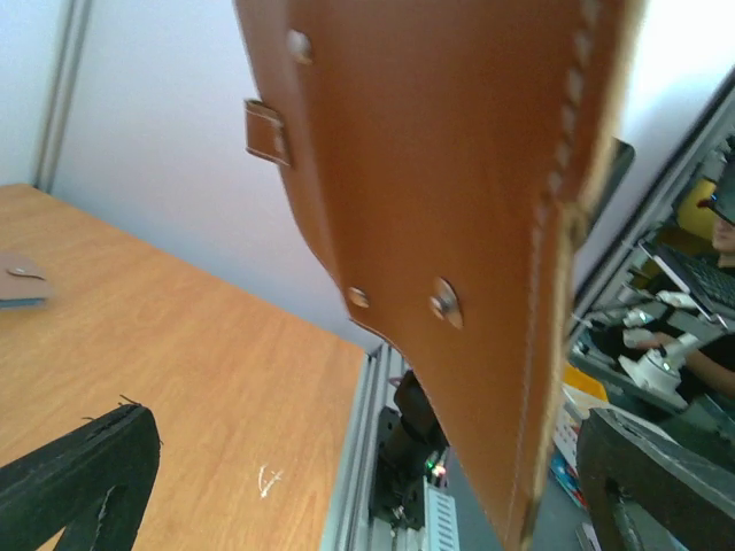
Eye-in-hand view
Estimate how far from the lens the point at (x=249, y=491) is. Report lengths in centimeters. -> Approximately 47.9 cm.
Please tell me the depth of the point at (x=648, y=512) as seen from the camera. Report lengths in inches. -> It's roughly 2.9 in from the lens.
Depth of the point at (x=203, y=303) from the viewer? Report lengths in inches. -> 29.3 in, roughly.
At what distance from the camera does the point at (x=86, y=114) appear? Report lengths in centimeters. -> It's roughly 80.8 cm from the lens.
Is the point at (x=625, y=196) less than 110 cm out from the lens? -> yes
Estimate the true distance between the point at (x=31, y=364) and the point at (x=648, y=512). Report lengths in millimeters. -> Approximately 595 mm.
